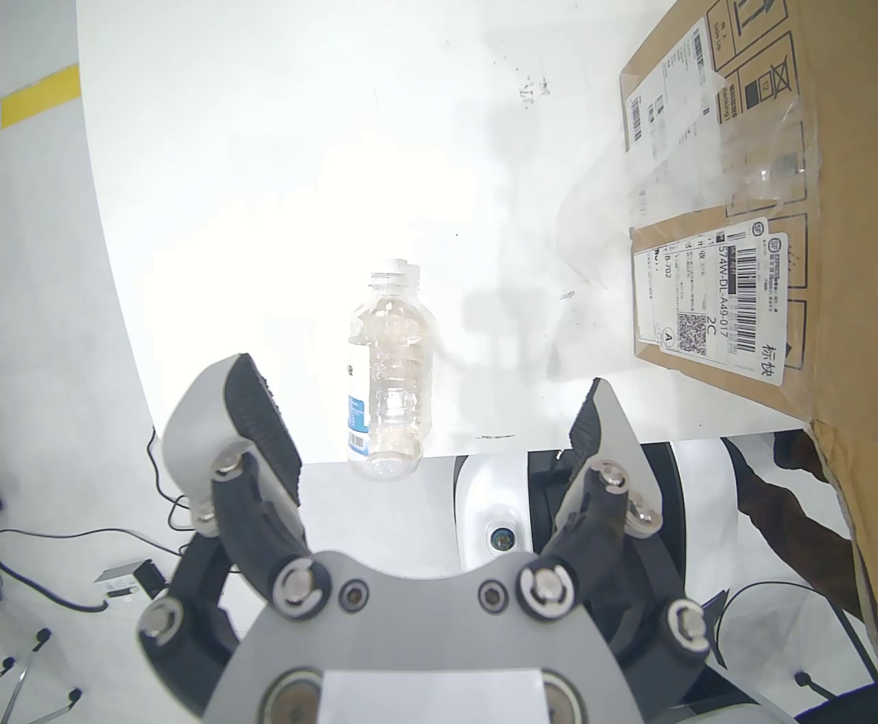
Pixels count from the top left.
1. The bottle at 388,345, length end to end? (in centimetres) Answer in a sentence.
It comes to about 19.0 cm.
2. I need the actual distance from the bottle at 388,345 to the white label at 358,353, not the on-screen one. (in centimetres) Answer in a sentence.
I get 2.6 cm.
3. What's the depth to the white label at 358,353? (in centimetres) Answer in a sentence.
The camera is 25.7 cm from the white label at 358,353.
